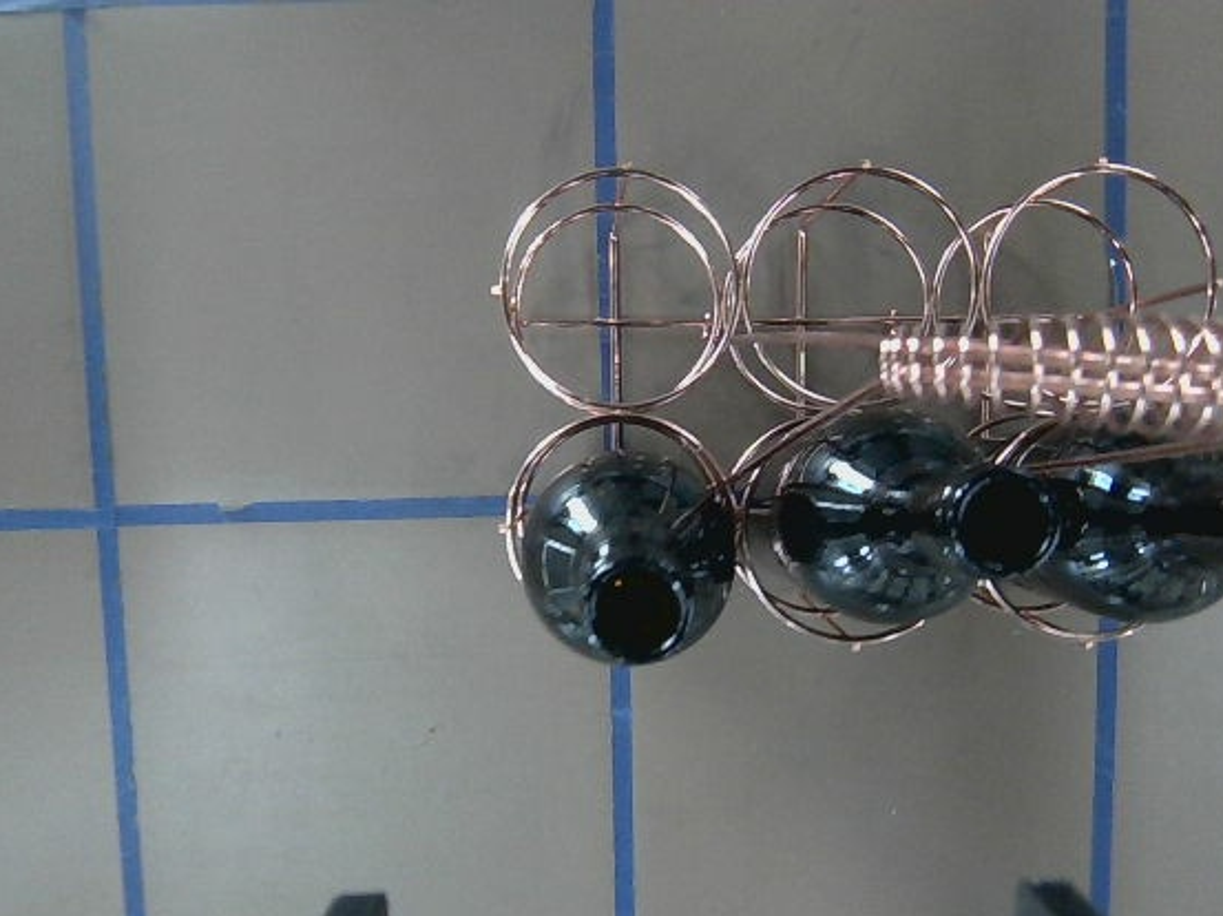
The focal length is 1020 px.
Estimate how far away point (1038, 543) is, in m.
0.240
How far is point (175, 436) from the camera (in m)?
0.486
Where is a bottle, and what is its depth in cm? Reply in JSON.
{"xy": [626, 543], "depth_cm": 25.7}
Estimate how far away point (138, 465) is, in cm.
48.7
